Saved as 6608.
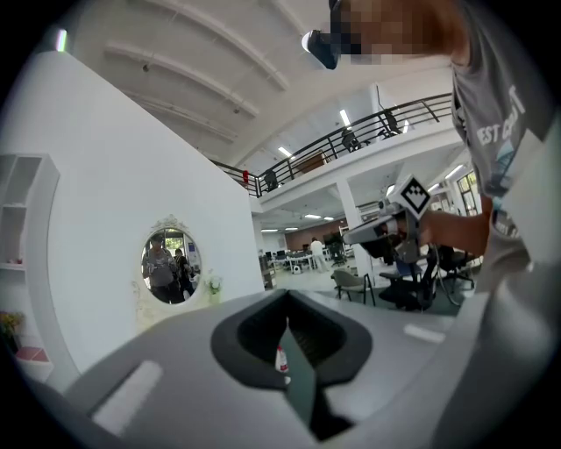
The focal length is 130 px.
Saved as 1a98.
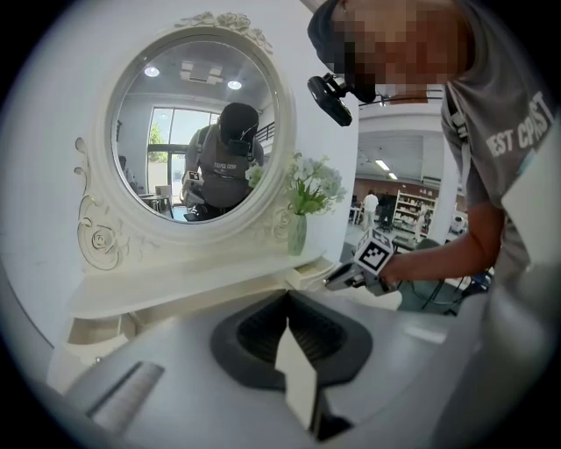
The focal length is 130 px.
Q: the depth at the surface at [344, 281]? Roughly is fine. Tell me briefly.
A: Close to 1 foot.
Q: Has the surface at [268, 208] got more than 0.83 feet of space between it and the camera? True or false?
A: true
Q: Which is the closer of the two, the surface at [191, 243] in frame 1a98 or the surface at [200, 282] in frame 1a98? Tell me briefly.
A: Should be the surface at [200, 282] in frame 1a98.
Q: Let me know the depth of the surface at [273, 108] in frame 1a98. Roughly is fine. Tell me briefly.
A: Its depth is about 1 foot.
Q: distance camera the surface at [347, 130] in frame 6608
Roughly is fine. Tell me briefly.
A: Roughly 10 feet.
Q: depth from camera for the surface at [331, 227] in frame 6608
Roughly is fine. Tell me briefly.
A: Estimated at 21 feet.
